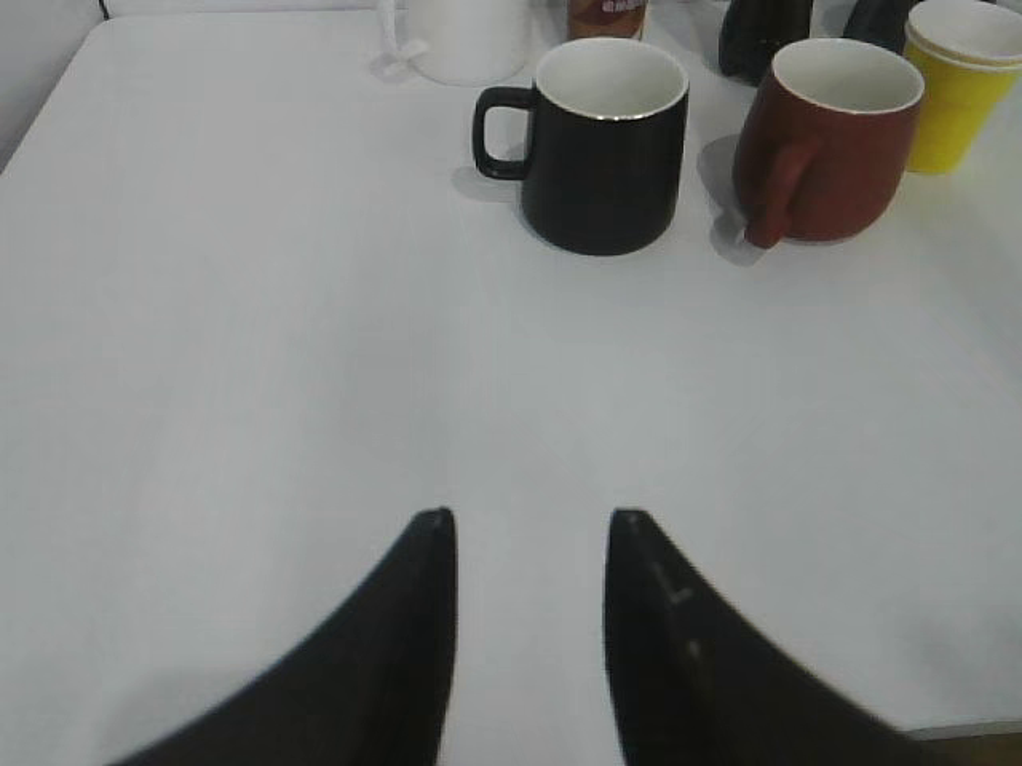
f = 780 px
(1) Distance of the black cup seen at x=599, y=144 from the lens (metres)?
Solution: 0.386 m
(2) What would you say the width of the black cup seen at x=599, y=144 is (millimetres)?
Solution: 114 mm
